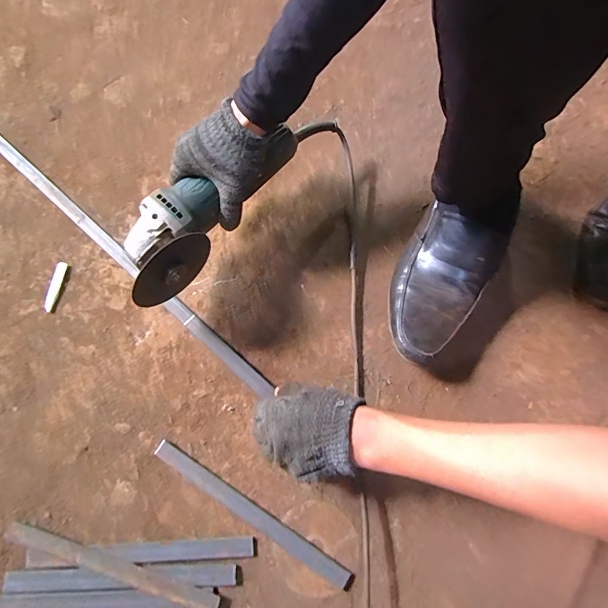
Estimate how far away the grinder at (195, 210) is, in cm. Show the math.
Opposite edges: (285, 127), (140, 307)
Real size ≈ 27.1 cm
Size in the image = sqrt((285 - 140)^2 + (307 - 127)^2) = 231 px
Focal length ≈ 380 px
Distance from the camera = focal length * real size / size in the image = 380 * 27.1 / 231 = 44.6 cm
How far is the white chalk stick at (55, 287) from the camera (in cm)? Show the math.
Opposite edges: (64, 262), (46, 313)
Real size ≈ 7.0 cm
Size in the image = sqrt((64 - 46)^2 + (313 - 262)^2) = 54 px
Distance from the camera = focal length * real size / size in the image = 380 * 7.0 / 54 = 49.3 cm
